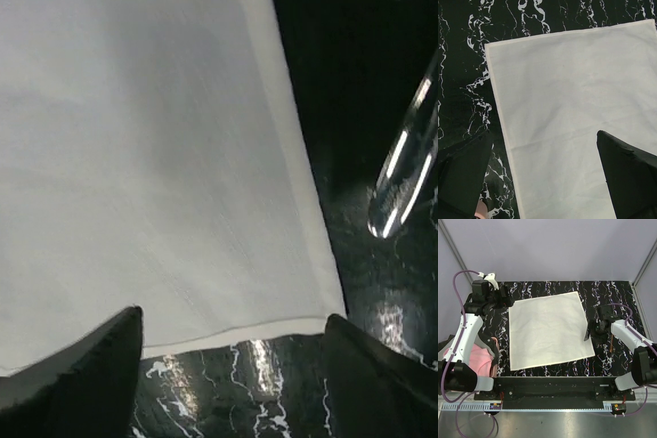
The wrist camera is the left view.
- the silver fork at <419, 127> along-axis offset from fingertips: 2.1 in
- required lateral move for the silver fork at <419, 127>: right
